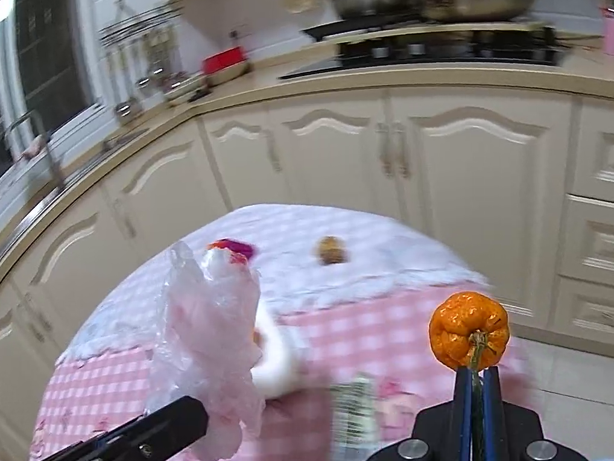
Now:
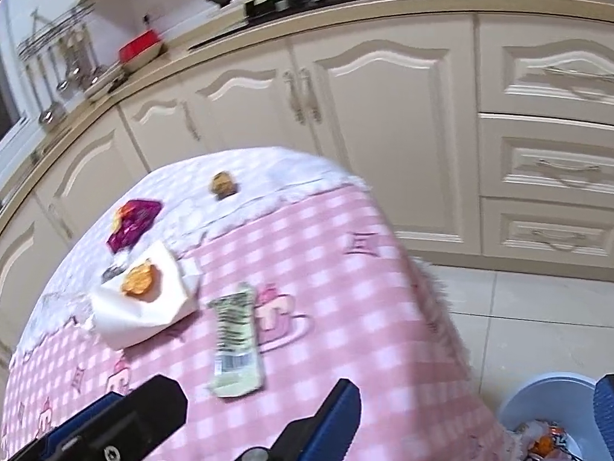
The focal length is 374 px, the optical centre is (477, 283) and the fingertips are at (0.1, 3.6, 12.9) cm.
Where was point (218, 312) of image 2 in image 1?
[335, 399]
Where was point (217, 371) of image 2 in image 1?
[335, 460]
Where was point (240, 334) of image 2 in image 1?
[360, 426]
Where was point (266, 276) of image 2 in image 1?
[387, 369]
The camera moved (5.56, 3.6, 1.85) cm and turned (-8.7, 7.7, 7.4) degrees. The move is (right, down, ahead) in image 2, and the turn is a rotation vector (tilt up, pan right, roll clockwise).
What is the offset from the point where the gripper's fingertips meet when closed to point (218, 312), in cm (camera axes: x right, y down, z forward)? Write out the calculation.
In image 1: (335, 399)
Lens distortion: too large to triangulate
Depth by eye ~ 19.5 cm
Right of the camera ~ -16.5 cm
Down from the camera ~ 1.9 cm
Offset = (right, down, depth) - fingertips = (-16.5, 1.9, 19.5) - (0.1, 3.6, 12.9) = (-16.6, -1.7, 6.6) cm
Between the fingers? no
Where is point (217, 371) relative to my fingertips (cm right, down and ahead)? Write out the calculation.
In image 1: (335, 460)
Lens distortion: too large to triangulate
Depth by eye ~ 17.9 cm
Right of the camera ~ -15.6 cm
Down from the camera ~ 5.3 cm
Offset = (right, down, depth) - fingertips = (-15.6, 5.3, 17.9) - (0.1, 3.6, 12.9) = (-15.7, 1.7, 5.0) cm
Between the fingers? no
